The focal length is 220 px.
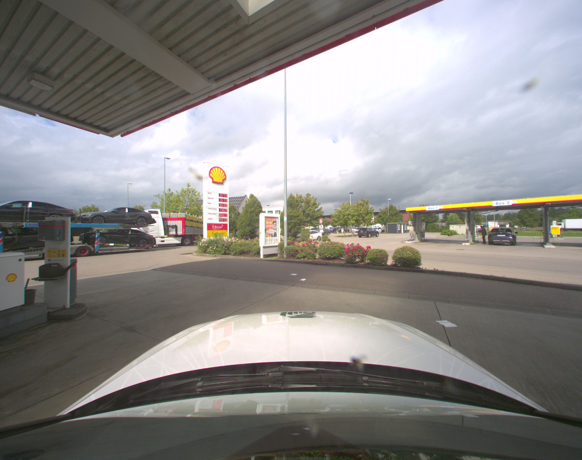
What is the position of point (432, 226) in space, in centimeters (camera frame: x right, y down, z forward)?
(4456, -67, 7078)

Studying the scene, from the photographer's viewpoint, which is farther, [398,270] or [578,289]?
[398,270]

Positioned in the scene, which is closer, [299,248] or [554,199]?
[299,248]

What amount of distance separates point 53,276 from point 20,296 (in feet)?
2.36

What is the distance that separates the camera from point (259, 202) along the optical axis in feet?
112

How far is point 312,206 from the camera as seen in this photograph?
31.9m

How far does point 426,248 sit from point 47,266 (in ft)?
67.3

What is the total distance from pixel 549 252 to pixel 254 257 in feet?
61.0

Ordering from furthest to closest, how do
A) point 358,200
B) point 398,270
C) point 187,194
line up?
point 187,194 > point 358,200 > point 398,270

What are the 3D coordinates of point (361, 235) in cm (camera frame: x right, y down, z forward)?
(1085, 108, 3544)

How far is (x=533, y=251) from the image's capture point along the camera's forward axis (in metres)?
14.3

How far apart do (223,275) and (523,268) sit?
477 inches

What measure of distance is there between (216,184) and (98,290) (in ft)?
42.1

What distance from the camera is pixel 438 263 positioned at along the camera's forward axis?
10565 mm

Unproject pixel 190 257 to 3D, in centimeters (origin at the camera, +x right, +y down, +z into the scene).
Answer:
(-671, 185, 1401)

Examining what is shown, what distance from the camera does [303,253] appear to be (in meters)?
11.5

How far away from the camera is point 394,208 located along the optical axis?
54.0 metres

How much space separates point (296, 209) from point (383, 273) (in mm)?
20032

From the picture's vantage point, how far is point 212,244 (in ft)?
48.7

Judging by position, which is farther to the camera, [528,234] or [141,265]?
[528,234]

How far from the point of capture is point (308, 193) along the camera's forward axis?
3349 centimetres

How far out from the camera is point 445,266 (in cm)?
977

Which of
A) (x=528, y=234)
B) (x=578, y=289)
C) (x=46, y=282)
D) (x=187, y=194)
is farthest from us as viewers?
(x=187, y=194)
